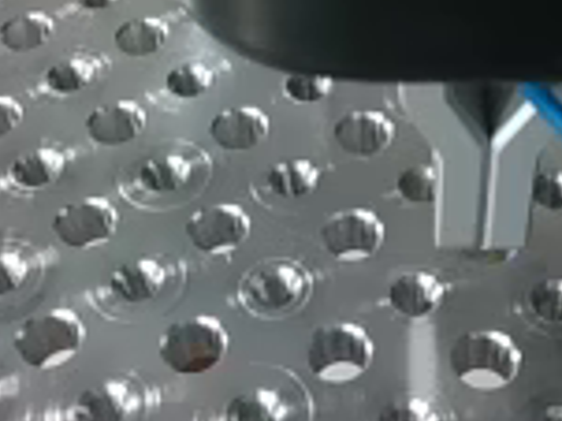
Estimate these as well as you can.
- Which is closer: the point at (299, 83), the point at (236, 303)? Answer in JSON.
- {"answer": "point at (236, 303)"}
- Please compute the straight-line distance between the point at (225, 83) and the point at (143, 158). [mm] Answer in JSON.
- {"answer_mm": 19}
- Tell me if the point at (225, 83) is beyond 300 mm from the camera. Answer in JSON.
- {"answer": false}
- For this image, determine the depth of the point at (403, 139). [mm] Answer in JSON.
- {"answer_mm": 178}
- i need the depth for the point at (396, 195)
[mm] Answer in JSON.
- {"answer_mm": 171}
